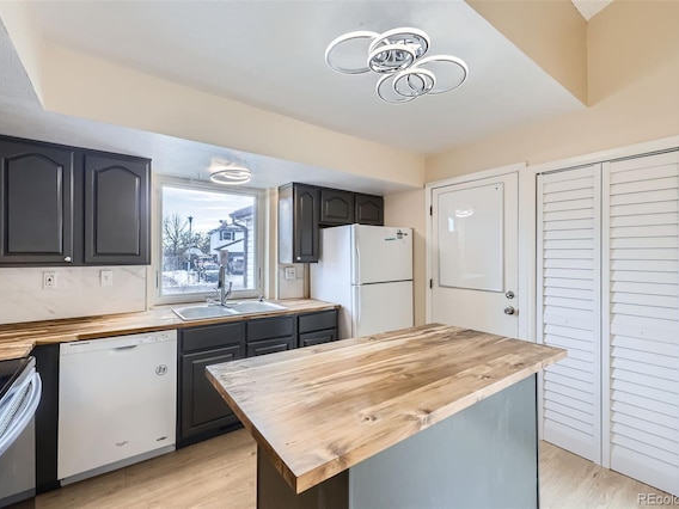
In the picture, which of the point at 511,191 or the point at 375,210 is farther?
the point at 375,210

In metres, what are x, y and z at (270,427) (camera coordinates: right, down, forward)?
(-0.18, 0.44, 0.83)

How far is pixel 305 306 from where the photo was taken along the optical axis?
295cm

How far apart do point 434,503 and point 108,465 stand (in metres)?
2.00

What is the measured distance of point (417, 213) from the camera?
3.41 meters

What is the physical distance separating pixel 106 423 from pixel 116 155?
5.60ft

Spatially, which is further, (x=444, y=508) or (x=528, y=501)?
(x=528, y=501)

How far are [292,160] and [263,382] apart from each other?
1715mm

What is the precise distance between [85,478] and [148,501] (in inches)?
19.3

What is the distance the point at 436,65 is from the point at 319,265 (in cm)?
212

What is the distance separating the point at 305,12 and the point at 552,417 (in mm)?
2978

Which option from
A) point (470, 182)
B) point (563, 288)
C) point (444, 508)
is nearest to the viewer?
point (444, 508)

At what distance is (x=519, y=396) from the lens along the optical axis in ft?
4.84

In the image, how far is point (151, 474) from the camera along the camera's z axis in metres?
2.00

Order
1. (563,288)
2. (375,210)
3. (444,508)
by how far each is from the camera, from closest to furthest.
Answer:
(444,508), (563,288), (375,210)

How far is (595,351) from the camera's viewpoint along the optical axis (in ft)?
7.23

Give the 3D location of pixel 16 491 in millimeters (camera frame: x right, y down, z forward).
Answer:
(-1597, 1171, 1571)

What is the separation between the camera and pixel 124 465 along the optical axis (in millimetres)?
2046

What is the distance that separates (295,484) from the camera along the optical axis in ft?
2.09

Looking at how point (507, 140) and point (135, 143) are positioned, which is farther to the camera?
point (507, 140)

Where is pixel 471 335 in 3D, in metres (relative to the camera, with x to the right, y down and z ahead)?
(0.72, 0.44, 1.78)

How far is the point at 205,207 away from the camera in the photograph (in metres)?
3.06

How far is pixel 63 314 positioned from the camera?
2215mm
